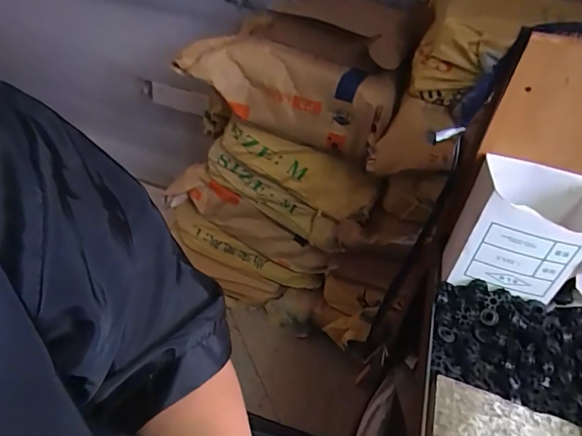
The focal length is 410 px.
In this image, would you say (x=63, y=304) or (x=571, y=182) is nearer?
(x=63, y=304)

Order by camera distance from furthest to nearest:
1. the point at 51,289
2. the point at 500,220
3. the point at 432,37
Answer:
the point at 432,37 → the point at 500,220 → the point at 51,289

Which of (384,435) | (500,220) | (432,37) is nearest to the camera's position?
(500,220)

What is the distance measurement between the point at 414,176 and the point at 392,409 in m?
0.528

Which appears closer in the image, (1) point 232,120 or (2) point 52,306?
(2) point 52,306

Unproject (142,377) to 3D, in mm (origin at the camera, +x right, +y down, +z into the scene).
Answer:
(-99, 107, 277)

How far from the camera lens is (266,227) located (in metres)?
1.307

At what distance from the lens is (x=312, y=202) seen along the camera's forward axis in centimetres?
113.4

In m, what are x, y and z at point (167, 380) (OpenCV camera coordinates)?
(-0.082, 0.108, 0.275)

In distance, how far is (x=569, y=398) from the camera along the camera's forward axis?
1.333ft

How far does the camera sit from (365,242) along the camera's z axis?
109.2 cm

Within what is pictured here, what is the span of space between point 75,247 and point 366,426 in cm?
73.0

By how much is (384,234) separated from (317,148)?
0.285m

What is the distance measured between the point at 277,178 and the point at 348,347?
0.554 meters

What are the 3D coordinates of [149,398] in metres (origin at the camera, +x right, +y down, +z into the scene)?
(-0.094, 0.120, 0.275)

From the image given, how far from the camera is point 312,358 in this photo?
1.370m

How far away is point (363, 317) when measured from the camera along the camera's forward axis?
1280mm

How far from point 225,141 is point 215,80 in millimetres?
199

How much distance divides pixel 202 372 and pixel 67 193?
0.148 m

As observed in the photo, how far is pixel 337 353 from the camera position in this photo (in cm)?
136.3

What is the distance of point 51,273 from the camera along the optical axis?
195mm

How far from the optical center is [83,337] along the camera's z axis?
220mm

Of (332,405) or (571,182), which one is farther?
(332,405)
